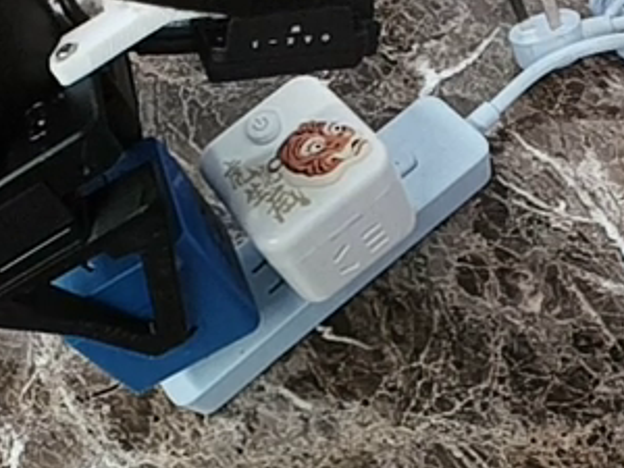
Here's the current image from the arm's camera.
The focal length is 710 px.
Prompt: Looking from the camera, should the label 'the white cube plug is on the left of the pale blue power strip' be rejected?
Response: no

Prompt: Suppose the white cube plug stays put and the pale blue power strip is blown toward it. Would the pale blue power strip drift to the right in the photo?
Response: no

